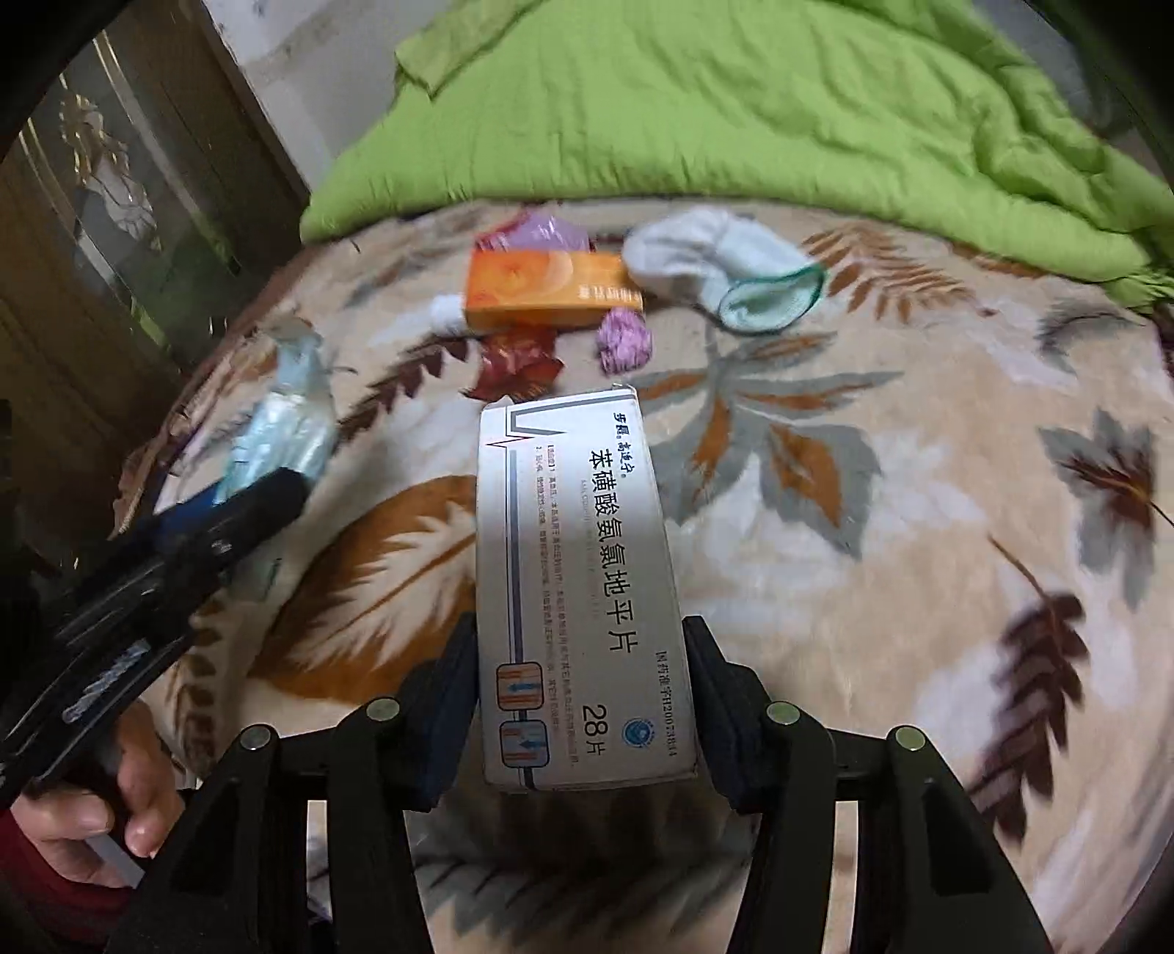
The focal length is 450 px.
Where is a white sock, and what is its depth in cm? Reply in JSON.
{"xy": [720, 265], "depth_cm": 19.8}
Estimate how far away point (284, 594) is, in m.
0.200
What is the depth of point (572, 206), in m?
0.377
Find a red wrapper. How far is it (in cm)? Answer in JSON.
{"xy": [518, 364], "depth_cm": 22.0}
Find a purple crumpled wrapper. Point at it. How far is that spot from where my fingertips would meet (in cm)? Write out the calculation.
Where the fingertips would meet: at (582, 631), depth ~ 12.9 cm
Purple crumpled wrapper: at (624, 342), depth ~ 21.7 cm
Ahead = object depth - fingertip depth = 21.7 - 12.9 = 8.8 cm
Right of the fingertips ~ 2.2 cm
Down from the fingertips ~ -12.0 cm
Distance = sqrt(ahead**2 + right**2 + down**2) = sqrt(8.8**2 + 2.2**2 + (-12.0)**2) = 15.0 cm
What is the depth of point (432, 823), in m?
0.127
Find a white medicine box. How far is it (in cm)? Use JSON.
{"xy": [580, 588], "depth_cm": 10.9}
